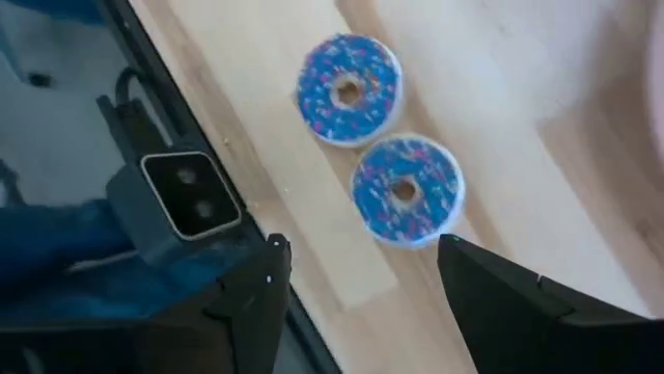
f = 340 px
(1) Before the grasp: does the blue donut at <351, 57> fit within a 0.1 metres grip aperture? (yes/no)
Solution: Yes
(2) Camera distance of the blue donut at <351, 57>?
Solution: 14 centimetres
